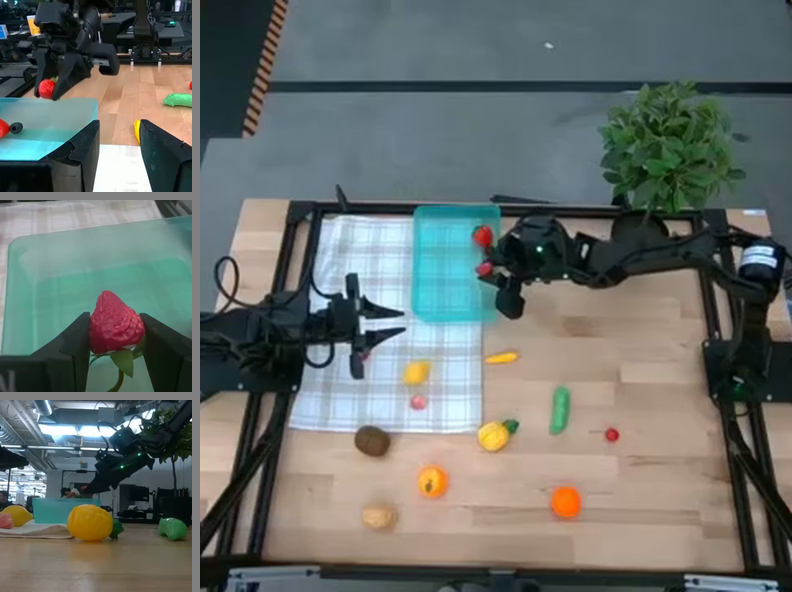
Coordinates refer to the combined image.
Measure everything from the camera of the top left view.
[request] how far till the fingertips are even with the strawberry at (45, 88)
[reply] About 15.6 cm.
[request] Looking at this frame, should the TCP go left to align with the strawberry at (45, 88)?
[reply] Yes.
